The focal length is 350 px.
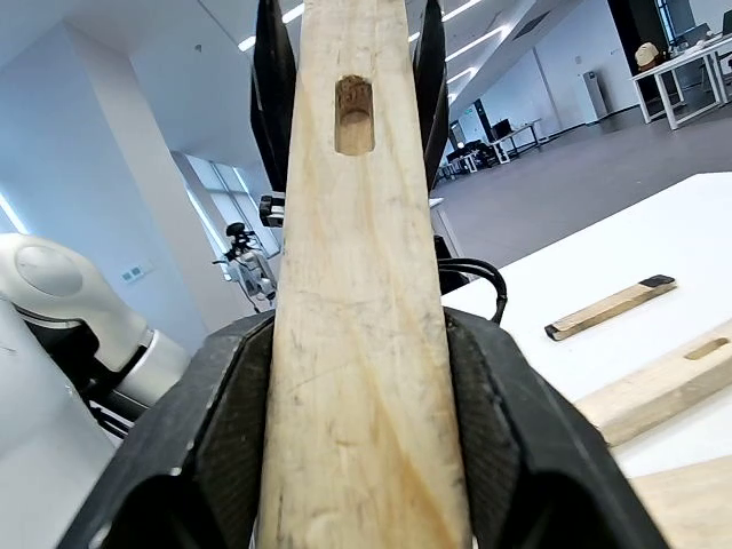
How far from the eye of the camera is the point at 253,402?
0.227 feet

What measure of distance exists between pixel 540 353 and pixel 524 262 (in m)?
0.31

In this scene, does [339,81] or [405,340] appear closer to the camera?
[405,340]

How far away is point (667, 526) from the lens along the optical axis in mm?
164

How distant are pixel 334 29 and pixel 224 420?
0.12 m

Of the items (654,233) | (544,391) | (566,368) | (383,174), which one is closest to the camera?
(544,391)

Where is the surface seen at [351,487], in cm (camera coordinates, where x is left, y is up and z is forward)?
(0.2, -3.5, 6.4)

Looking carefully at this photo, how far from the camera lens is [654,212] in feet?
1.79

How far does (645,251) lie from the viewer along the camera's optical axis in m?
0.46

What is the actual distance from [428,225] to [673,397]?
262mm

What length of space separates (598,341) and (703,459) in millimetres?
160

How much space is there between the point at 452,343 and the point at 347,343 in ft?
0.08

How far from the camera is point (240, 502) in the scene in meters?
0.06

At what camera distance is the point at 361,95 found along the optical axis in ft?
0.35

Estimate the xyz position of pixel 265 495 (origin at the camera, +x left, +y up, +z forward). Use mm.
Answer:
(18, -38, 66)

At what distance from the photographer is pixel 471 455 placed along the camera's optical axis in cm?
6.5

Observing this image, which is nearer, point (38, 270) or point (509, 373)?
point (509, 373)

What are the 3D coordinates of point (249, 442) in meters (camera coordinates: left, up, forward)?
(0.021, -0.028, 0.067)

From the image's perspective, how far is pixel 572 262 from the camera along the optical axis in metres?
0.54

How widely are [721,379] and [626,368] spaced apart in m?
0.07

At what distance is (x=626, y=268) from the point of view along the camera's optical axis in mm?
447

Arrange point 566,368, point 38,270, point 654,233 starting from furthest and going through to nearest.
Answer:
point 654,233, point 566,368, point 38,270

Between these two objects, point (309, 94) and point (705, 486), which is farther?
point (705, 486)
